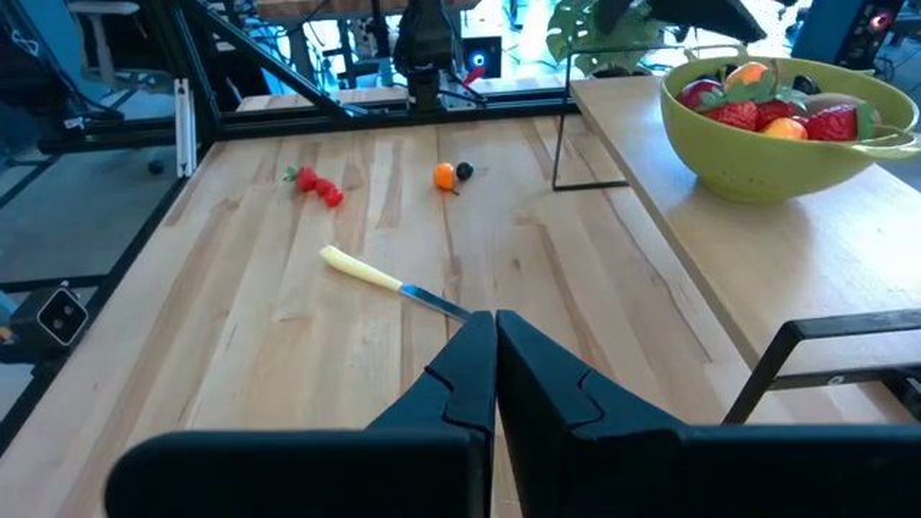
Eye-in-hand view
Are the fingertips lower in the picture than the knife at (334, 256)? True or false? True
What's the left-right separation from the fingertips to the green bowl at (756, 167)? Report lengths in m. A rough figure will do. Right 0.18 m
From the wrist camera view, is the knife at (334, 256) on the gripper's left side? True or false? True
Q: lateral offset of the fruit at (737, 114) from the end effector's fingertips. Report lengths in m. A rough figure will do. Right 0.17 m
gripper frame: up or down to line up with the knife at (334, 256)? Down
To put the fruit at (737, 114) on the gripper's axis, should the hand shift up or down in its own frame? Up
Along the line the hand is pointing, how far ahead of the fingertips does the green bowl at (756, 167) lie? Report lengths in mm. 198 mm
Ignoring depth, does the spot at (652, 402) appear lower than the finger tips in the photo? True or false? True
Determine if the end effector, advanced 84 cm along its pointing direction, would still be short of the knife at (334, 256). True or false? False
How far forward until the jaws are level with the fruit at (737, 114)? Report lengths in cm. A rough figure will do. 22 cm
